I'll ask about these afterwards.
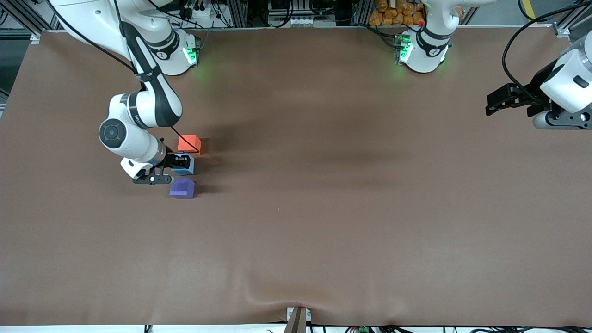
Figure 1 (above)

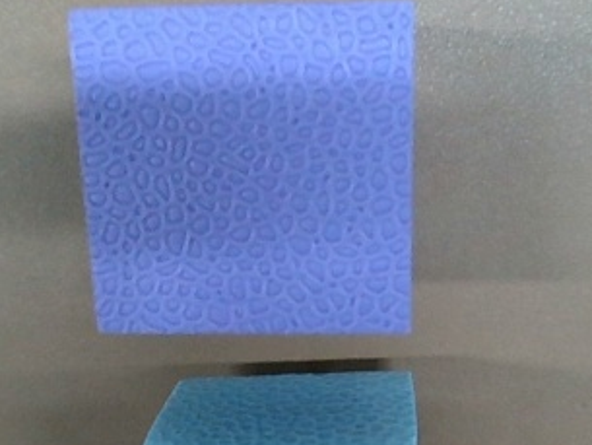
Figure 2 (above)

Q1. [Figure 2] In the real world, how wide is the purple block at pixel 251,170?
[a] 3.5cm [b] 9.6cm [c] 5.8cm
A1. [c] 5.8cm

